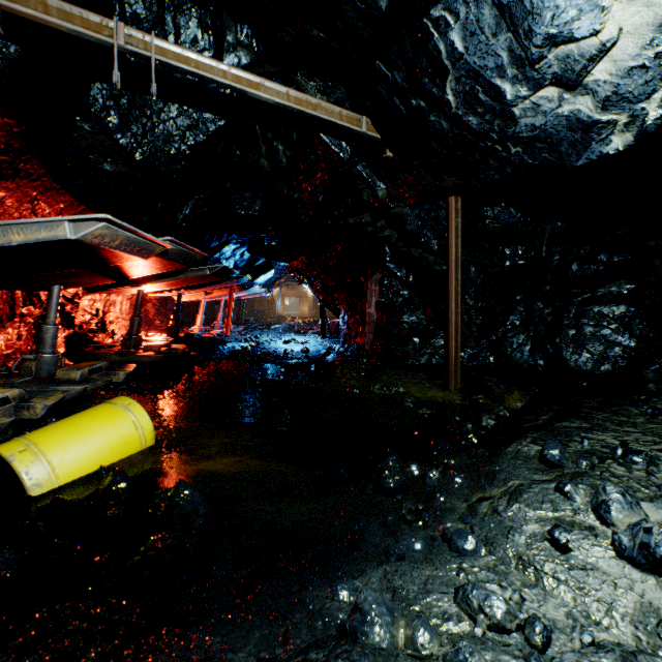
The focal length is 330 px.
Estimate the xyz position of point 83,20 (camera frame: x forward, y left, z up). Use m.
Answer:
(3.16, 2.36, 2.96)

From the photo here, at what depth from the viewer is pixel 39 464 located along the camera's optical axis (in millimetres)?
2875

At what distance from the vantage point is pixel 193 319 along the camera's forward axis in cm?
1989

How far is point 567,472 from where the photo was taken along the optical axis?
271 centimetres

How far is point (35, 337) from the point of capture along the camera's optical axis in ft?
26.1

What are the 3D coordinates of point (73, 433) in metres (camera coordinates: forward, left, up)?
(3.20, 2.49, -1.00)

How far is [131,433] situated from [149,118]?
18.9ft

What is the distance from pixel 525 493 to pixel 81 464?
153 inches

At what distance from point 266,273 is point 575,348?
10.2m

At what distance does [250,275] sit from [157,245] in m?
8.52

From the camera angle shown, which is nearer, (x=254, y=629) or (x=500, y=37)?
(x=254, y=629)

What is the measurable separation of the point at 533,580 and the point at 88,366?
20.3 ft

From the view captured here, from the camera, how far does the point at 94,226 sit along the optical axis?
117 inches

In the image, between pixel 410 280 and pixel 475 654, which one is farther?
pixel 410 280

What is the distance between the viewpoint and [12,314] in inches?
269

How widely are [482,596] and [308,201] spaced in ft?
23.4

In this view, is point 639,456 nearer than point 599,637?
No

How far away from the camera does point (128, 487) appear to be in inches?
111

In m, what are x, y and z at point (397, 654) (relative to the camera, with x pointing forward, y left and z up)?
(1.37, -0.28, -1.34)

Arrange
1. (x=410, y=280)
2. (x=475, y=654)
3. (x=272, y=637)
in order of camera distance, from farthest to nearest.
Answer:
(x=410, y=280)
(x=272, y=637)
(x=475, y=654)

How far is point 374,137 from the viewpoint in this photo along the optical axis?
4949 millimetres

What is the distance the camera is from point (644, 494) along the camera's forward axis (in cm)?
232

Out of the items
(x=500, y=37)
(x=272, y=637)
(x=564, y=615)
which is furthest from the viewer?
(x=500, y=37)
